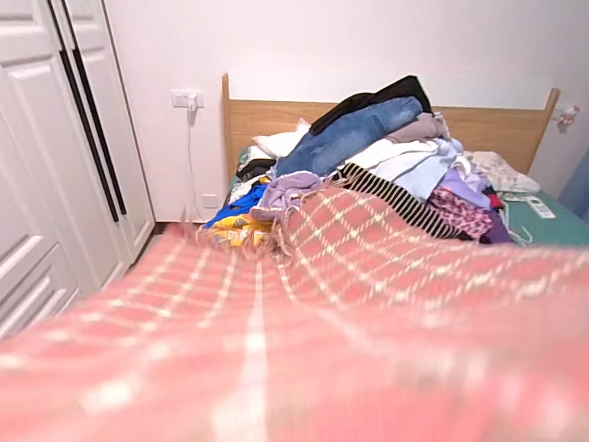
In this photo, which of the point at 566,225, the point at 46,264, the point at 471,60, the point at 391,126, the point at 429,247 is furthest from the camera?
the point at 471,60

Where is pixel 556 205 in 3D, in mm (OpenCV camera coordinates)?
(1133, -67, 1357)

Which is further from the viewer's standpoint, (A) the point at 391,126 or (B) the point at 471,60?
(B) the point at 471,60

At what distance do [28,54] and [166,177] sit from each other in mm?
834

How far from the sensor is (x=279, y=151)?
4.696 feet

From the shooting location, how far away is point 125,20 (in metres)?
1.428

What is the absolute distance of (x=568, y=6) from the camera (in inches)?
56.74

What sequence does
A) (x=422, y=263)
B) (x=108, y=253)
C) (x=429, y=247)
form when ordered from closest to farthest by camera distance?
(x=422, y=263), (x=429, y=247), (x=108, y=253)

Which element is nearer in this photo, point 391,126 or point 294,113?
point 391,126

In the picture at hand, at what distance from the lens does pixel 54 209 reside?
107.3 cm

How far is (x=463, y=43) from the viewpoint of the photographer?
69.96 inches

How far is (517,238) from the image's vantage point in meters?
1.019

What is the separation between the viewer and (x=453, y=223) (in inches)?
36.85

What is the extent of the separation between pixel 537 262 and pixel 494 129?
1.772m

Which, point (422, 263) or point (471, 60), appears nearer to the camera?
point (422, 263)

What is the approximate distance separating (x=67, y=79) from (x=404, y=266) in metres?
1.309

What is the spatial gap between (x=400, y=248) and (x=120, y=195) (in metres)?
1.331

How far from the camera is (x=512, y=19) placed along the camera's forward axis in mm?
1631

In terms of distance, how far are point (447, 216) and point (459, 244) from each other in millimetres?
472

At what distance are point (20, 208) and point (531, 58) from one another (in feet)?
7.429

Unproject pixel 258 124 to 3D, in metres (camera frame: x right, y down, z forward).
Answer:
(-0.180, -0.475, 1.547)

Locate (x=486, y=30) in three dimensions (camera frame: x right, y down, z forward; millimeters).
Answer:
(1046, -1037, 1710)

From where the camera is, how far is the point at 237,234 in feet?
3.340
